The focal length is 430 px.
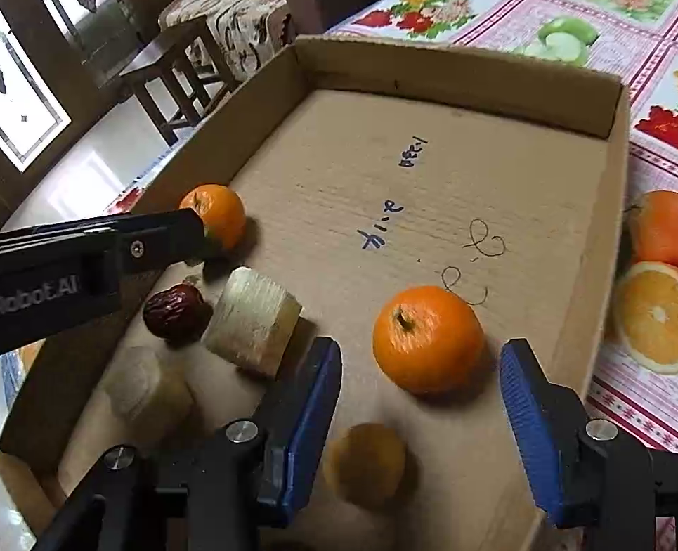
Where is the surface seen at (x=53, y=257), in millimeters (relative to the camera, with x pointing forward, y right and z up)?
(75, -60, 2)

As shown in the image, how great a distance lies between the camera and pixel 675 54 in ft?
0.639

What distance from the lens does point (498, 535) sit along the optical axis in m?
0.111

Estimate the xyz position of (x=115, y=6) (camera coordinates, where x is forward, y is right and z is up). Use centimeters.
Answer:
(222.1, -160.6, 170.9)

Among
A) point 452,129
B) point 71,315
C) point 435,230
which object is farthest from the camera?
point 452,129

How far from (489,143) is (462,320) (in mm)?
114

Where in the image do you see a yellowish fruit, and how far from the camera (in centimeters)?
(366, 464), 12.4 centimeters

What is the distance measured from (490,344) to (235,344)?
0.305ft

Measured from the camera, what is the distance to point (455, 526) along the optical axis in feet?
0.401

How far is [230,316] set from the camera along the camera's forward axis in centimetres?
15.5

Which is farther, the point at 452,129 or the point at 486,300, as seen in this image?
the point at 452,129

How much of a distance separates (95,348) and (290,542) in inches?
5.57

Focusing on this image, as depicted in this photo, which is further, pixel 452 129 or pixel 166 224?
pixel 452 129

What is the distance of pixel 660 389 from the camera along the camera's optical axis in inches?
4.81

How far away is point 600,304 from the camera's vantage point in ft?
0.370

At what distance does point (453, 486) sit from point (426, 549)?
0.080ft

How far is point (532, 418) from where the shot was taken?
0.083 meters

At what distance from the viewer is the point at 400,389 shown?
0.153 meters
